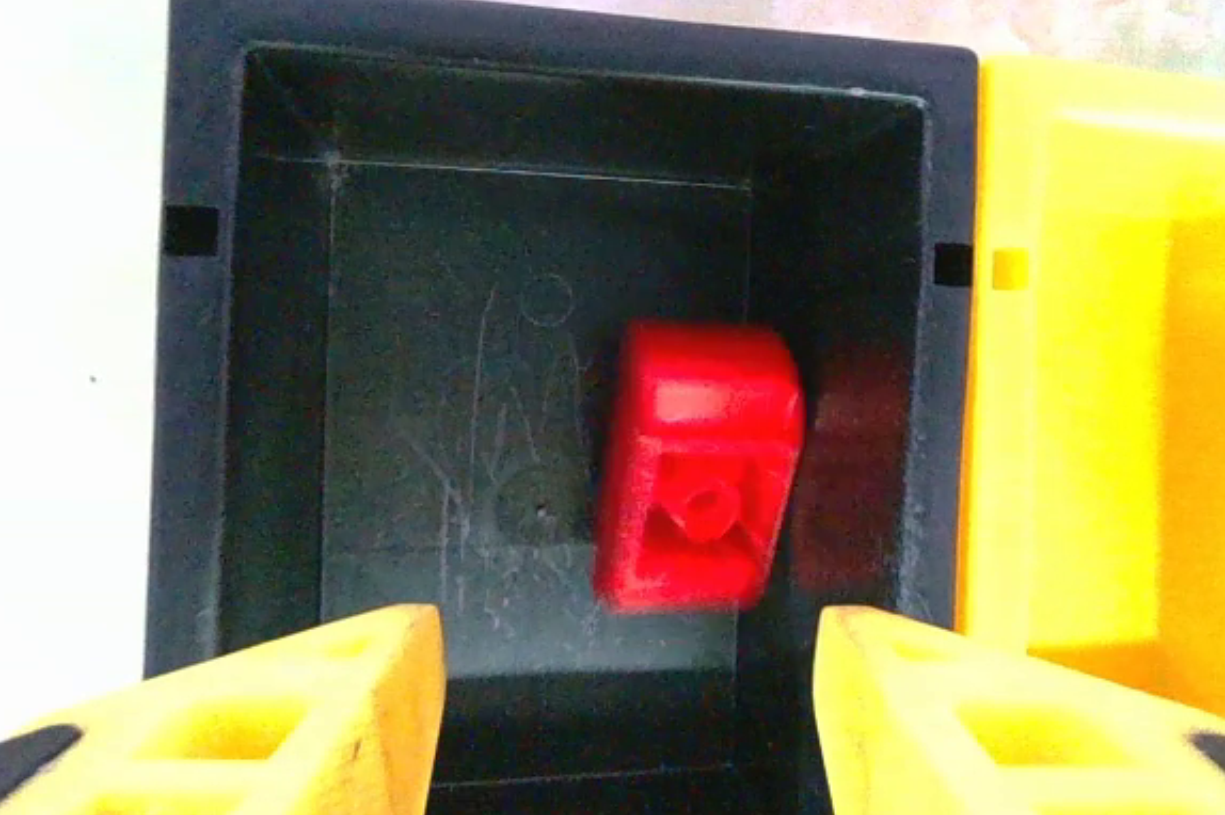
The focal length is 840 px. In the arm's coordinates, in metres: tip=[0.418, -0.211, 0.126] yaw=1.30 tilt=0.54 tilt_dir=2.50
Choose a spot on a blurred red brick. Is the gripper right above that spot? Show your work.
Blurred red brick: at (698, 468)
Going straight down, the gripper lands at: (535, 455)
Gap right in the image ≈ 0.027 m
Gap up in the image ≈ 0.003 m
Image right, in the arm's axes = (cos(yaw), sin(yaw)) = (cos(1.30), sin(1.30)) = (0.267, 0.964)
Image up, in the arm's axes = (-sin(yaw), cos(yaw)) = (-0.964, 0.267)
Move = gap right × image right + gap up × image up = 0.027 × (0.267, 0.964) + 0.003 × (-0.964, 0.267) = (0.004, 0.027) m
Goal = tip + move = (0.418, -0.211) + (0.004, 0.027) = (0.422, -0.184) m
Distance to move = √(0.004² + 0.027²) = 0.027 m
Lined up (within 0.02 m)? 0.027 ≥ 0.02, so no
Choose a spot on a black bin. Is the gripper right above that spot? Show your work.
Black bin: at (577, 35)
Going straight down, the gripper lands at: (535, 455)
Gap right in the image ≈ -0.002 m
Gap up in the image ≈ 0.072 m
Image right, in the arm's axes = (cos(yaw), sin(yaw)) = (cos(1.30), sin(1.30)) = (0.267, 0.964)
Image up, in the arm's axes = (-sin(yaw), cos(yaw)) = (-0.964, 0.267)
Move = gap right × image right + gap up × image up = -0.002 × (0.267, 0.964) + 0.072 × (-0.964, 0.267) = (-0.070, 0.017) m
Goal = tip + move = (0.418, -0.211) + (-0.070, 0.017) = (0.348, -0.194) m
Distance to move = √((-0.070)² + 0.017²) = 0.072 m
Lined up (within 0.02 m)? 0.072 ≥ 0.02, so no
